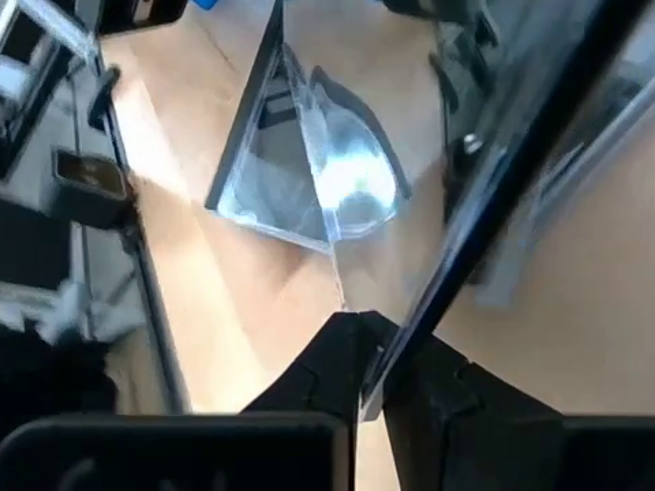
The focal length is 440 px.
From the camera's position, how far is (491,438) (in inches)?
1.90

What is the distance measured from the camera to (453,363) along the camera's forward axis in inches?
2.92

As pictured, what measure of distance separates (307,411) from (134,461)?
0.027 m

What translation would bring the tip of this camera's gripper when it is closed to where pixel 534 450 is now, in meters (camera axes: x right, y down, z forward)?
(0.009, 0.000, -0.069)

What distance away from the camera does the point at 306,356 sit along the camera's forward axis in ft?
0.253

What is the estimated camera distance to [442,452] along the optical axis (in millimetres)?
62

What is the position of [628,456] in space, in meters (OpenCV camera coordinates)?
(0.025, 0.017, 0.036)

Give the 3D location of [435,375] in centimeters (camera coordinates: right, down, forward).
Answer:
(1.7, 2.1, 7.0)

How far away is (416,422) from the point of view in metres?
0.073

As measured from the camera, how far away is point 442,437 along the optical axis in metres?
0.062

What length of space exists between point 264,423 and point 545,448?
0.081 feet

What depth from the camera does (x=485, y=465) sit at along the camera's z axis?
50 millimetres

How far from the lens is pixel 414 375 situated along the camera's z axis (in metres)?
0.074

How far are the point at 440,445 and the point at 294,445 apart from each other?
3.6cm

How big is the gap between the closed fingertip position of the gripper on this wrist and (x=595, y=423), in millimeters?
75

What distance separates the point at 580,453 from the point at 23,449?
1.79 inches

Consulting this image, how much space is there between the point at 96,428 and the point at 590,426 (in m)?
0.039

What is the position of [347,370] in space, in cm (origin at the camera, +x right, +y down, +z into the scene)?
(0.3, 2.0, 7.2)

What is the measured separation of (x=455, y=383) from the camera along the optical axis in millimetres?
67

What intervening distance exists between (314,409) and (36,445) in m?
0.033
